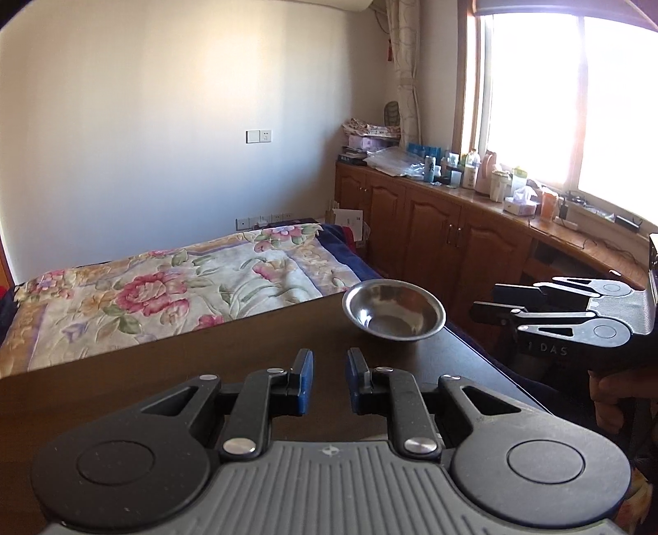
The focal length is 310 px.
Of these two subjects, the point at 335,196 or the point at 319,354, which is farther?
the point at 335,196

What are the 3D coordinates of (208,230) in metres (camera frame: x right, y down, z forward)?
(-0.813, -0.359, 1.864)

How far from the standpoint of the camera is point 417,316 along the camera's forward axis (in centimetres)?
40.2

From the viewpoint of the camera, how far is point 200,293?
911 millimetres

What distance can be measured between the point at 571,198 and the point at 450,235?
2.163ft

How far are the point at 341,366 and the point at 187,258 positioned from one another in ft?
3.245

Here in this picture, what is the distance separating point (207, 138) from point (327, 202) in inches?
38.72

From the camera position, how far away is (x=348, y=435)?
0.833 feet

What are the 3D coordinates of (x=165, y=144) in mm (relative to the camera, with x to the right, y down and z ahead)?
(-992, -838, 1477)

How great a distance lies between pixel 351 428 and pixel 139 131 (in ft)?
6.209

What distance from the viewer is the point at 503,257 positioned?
1.118 m

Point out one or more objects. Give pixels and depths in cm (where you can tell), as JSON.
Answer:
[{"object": "dark wooden table", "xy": [206, 371]}, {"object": "steel bowl", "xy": [394, 309], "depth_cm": 41.7}, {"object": "floral blanket", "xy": [165, 288], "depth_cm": 91.2}]

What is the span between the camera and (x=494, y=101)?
137.8 centimetres

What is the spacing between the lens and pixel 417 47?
4.844 feet

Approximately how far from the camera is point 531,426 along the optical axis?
0.193 feet

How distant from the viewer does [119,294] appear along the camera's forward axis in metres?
0.858

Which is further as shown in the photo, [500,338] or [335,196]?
[335,196]

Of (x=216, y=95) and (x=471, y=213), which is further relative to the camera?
(x=216, y=95)
